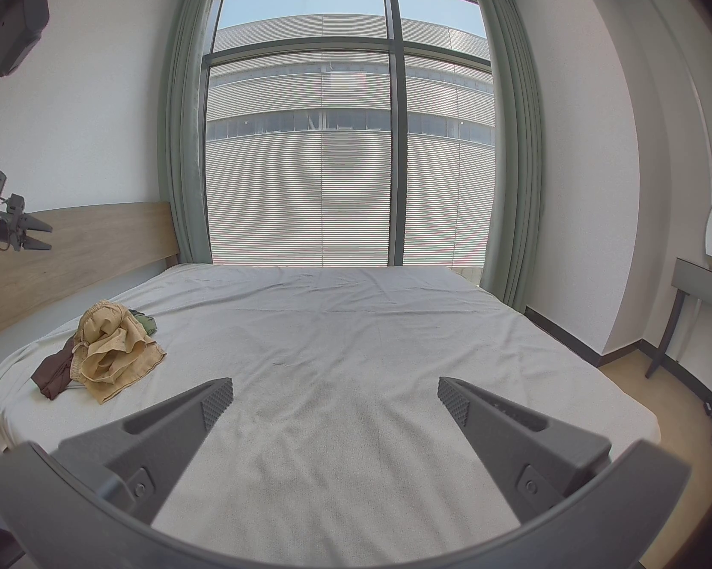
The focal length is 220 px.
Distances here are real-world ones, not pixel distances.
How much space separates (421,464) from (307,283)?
3.081 ft

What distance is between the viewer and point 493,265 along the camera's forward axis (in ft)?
4.843

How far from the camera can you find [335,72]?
1.183 m

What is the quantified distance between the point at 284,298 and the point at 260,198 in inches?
35.53

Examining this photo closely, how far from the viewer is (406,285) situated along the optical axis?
1136 millimetres

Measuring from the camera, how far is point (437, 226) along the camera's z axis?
1500 millimetres

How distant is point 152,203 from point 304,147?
1.112m

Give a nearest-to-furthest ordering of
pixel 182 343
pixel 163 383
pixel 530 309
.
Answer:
1. pixel 163 383
2. pixel 182 343
3. pixel 530 309

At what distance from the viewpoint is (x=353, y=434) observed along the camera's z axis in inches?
14.19

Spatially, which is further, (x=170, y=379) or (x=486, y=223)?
(x=486, y=223)

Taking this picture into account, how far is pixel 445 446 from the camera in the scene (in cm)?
32.8

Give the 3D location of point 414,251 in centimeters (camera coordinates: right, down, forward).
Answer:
(41.1, -22.9, 153.3)

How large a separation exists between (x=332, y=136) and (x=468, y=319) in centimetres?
139.7

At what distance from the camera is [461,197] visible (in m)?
1.448

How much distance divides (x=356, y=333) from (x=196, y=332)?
529mm

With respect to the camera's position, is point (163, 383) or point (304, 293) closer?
point (163, 383)

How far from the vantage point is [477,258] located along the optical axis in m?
1.583

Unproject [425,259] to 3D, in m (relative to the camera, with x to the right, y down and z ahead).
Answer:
(0.498, -0.175, 1.557)

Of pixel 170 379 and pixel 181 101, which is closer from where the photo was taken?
pixel 170 379

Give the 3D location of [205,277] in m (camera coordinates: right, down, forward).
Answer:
(-0.883, -0.034, 1.130)

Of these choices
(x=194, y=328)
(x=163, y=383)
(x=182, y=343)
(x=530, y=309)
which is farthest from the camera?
(x=530, y=309)

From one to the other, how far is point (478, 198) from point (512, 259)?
0.508 meters

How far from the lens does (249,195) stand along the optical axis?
54.86 inches
